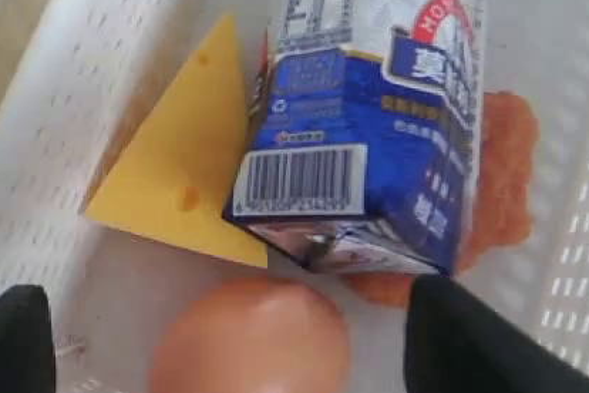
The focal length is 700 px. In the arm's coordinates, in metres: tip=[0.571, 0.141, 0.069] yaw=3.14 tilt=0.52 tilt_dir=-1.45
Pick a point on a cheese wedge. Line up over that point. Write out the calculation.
Cheese wedge: at (187, 155)
Spot straight below the gripper: (236, 307)
Gap right in the image ≈ -0.014 m
Gap up in the image ≈ 0.038 m
Image right, in the arm's axes = (cos(yaw), sin(yaw)) = (cos(3.14), sin(3.14)) = (-1.000, 0.002)
Image up, in the arm's axes = (-sin(yaw), cos(yaw)) = (-0.002, -1.000)
Move = gap right × image right + gap up × image up = -0.014 × (-1.000, 0.002) + 0.038 × (-0.002, -1.000) = (0.014, -0.038) m
Goal = tip + move = (0.571, 0.141) + (0.014, -0.038) = (0.585, 0.103) m
Distance to move = √(0.014² + (-0.038)²) = 0.040 m
Already lined up (within 0.02 m)? 0.040 ≥ 0.02, so no
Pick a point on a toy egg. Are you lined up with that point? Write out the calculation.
Toy egg: at (251, 372)
Spot straight below the gripper: (236, 307)
Gap right in the image ≈ 0.004 m
Gap up in the image ≈ -0.015 m
Image right, in the arm's axes = (cos(yaw), sin(yaw)) = (cos(3.14), sin(3.14)) = (-1.000, 0.002)
Image up, in the arm's axes = (-sin(yaw), cos(yaw)) = (-0.002, -1.000)
Move = gap right × image right + gap up × image up = 0.004 × (-1.000, 0.002) + (-0.015) × (-0.002, -1.000) = (-0.004, 0.015) m
Goal = tip + move = (0.571, 0.141) + (-0.004, 0.015) = (0.567, 0.156) m
Distance to move = √((-0.004)² + 0.015²) = 0.016 m
Lined up (within 0.02 m)? 0.016 < 0.02, so yes
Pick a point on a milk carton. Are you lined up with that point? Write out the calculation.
Milk carton: at (370, 64)
Spot straight below the gripper: (236, 307)
Gap right in the image ≈ 0.030 m
Gap up in the image ≈ 0.055 m
Image right, in the arm's axes = (cos(yaw), sin(yaw)) = (cos(3.14), sin(3.14)) = (-1.000, 0.002)
Image up, in the arm's axes = (-sin(yaw), cos(yaw)) = (-0.002, -1.000)
Move = gap right × image right + gap up × image up = 0.030 × (-1.000, 0.002) + 0.055 × (-0.002, -1.000) = (-0.030, -0.055) m
Goal = tip + move = (0.571, 0.141) + (-0.030, -0.055) = (0.541, 0.086) m
Distance to move = √((-0.030)² + (-0.055)²) = 0.063 m
Lined up (within 0.02 m)? 0.063 ≥ 0.02, so no
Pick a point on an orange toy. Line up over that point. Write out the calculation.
Orange toy: at (500, 180)
Spot straight below the gripper: (236, 307)
Gap right in the image ≈ 0.071 m
Gap up in the image ≈ 0.034 m
Image right, in the arm's axes = (cos(yaw), sin(yaw)) = (cos(3.14), sin(3.14)) = (-1.000, 0.002)
Image up, in the arm's axes = (-sin(yaw), cos(yaw)) = (-0.002, -1.000)
Move = gap right × image right + gap up × image up = 0.071 × (-1.000, 0.002) + 0.034 × (-0.002, -1.000) = (-0.071, -0.034) m
Goal = tip + move = (0.571, 0.141) + (-0.071, -0.034) = (0.500, 0.107) m
Distance to move = √((-0.071)² + (-0.034)²) = 0.079 m
Already lined up (within 0.02 m)? 0.079 ≥ 0.02, so no
